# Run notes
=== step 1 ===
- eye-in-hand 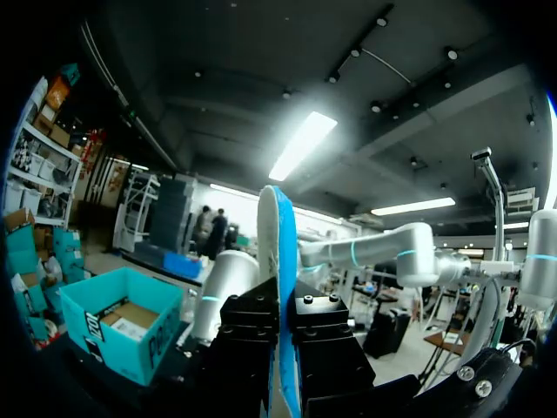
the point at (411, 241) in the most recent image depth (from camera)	1.3 feet
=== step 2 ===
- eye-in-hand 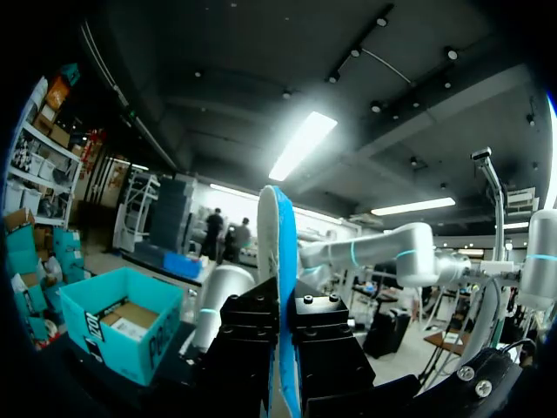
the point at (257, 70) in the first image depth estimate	5.5 feet
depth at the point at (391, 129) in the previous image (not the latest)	5.7 feet
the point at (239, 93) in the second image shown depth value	6.8 feet
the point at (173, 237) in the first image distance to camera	5.2 feet
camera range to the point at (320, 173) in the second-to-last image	11.3 feet
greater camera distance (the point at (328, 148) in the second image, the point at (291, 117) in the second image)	The point at (328, 148) in the second image
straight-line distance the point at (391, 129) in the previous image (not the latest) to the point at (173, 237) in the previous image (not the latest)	8.8 feet
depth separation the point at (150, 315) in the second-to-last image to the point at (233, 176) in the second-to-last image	13.2 feet
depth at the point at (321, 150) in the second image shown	9.8 feet
